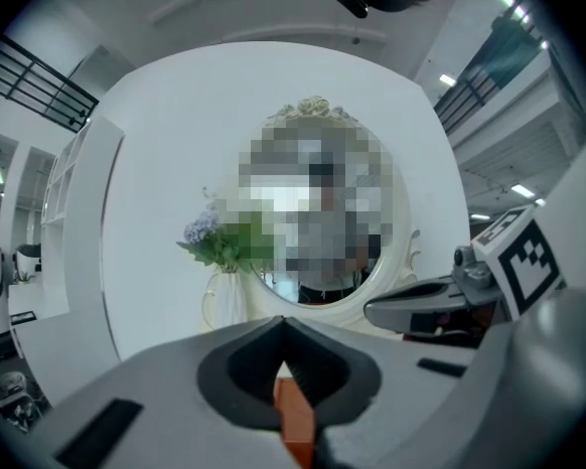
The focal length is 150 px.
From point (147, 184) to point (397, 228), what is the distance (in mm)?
978

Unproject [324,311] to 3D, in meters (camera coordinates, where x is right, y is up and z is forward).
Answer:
(0.088, -0.209, 0.381)

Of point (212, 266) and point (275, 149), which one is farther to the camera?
point (275, 149)

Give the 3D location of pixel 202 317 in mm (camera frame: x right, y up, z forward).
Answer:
(-261, -241, 363)

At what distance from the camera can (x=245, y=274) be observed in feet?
1.208

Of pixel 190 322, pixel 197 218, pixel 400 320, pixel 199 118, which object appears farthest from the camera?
pixel 199 118

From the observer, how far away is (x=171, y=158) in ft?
1.641

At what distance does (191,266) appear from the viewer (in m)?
0.457

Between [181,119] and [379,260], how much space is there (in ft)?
3.261

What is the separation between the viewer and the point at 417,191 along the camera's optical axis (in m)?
0.422

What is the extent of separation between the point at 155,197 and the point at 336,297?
2.573 feet

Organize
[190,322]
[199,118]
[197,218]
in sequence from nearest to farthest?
[197,218], [190,322], [199,118]

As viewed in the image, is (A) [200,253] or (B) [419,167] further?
(B) [419,167]

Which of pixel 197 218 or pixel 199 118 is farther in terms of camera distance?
pixel 199 118

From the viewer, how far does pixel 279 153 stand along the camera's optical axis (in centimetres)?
44.7

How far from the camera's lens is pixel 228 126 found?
0.451 meters

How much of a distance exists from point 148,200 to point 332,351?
80.0 centimetres

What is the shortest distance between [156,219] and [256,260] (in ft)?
1.719

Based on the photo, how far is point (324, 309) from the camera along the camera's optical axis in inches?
15.23

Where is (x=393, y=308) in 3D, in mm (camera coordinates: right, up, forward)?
(95, -68, 119)

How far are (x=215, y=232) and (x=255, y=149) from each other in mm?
299

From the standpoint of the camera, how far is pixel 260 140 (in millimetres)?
414

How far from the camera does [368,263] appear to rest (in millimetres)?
421
